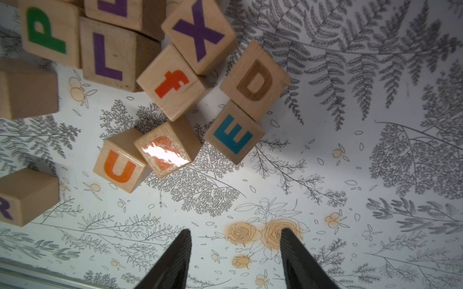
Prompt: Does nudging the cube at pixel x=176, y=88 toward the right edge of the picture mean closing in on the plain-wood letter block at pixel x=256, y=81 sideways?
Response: yes

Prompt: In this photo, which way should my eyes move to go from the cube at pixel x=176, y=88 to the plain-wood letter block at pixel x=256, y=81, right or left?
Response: right

